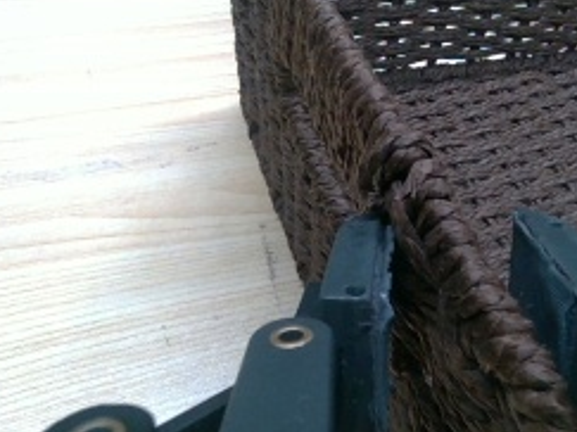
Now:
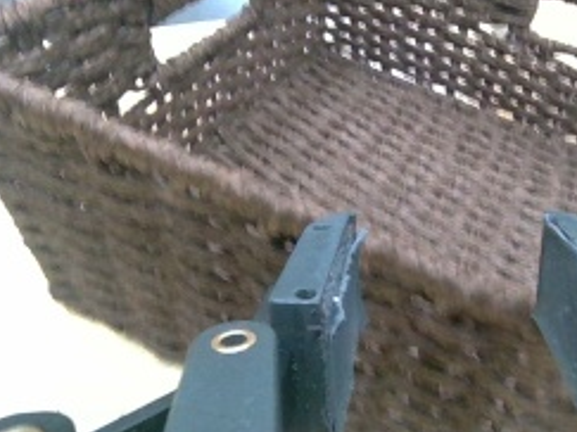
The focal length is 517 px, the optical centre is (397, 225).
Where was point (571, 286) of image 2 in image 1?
on the gripper
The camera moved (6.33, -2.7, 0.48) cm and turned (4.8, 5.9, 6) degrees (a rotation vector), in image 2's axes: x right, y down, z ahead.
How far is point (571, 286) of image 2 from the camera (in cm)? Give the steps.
Same point in image 1: it moves with the camera, so can't triangulate
Depth by eye ≈ 9.1 cm
